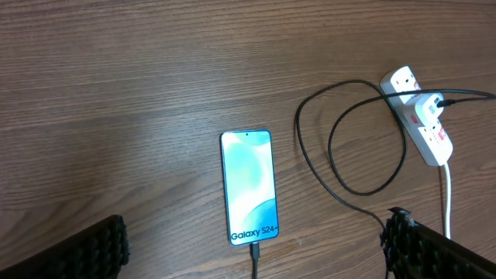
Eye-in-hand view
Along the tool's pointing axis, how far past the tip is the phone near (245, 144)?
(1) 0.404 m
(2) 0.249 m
(2) 0.249 m

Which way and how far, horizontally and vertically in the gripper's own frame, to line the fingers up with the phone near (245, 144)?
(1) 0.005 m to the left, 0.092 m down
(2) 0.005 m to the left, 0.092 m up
(1) 0.005 m to the left, 0.092 m down

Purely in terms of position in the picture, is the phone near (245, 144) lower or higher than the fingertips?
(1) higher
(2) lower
(1) higher

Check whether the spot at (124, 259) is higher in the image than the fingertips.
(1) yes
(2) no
(2) no

